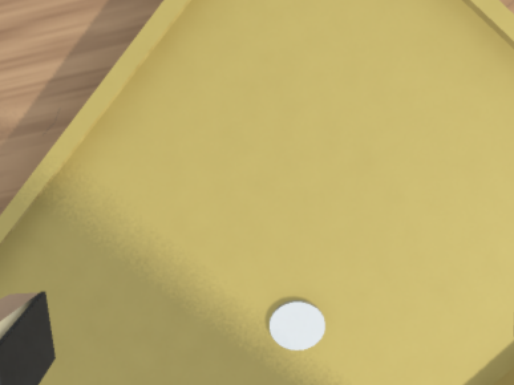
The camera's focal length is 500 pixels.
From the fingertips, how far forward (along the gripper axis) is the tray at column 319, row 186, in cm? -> Around 9.4cm to go.
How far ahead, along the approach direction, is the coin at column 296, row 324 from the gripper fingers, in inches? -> About 3.8in, forward only.
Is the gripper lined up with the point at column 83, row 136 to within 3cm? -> nope
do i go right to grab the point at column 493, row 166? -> yep
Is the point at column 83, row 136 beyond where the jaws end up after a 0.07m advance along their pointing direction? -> yep
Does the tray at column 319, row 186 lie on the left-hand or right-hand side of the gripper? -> The tray at column 319, row 186? right.
